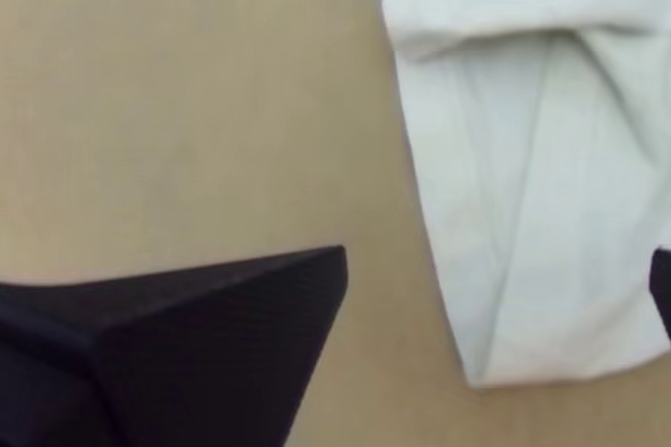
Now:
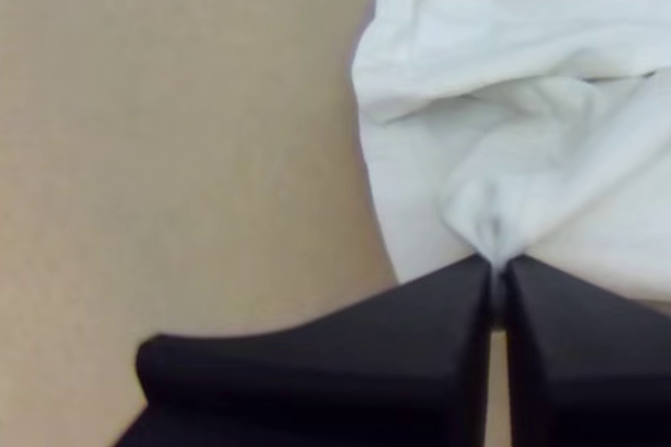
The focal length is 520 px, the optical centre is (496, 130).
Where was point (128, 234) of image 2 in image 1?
[141, 178]
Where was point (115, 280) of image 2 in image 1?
[124, 228]
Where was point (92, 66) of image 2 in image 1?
[110, 21]
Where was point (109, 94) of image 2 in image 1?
[126, 44]
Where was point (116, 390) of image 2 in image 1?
hidden
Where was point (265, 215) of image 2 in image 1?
[287, 147]
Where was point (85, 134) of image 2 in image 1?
[100, 85]
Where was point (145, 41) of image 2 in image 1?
out of view
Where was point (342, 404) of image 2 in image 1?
on the gripper
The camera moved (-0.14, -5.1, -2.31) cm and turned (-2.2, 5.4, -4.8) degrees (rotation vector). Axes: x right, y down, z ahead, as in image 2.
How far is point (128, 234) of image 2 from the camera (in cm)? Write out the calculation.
Same point in image 1: (141, 178)
Lens distortion: too large to triangulate
Depth ≈ 20.6 cm
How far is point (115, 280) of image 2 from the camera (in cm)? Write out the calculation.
Same point in image 1: (124, 228)
Lens distortion: too large to triangulate
Depth ≈ 19.7 cm
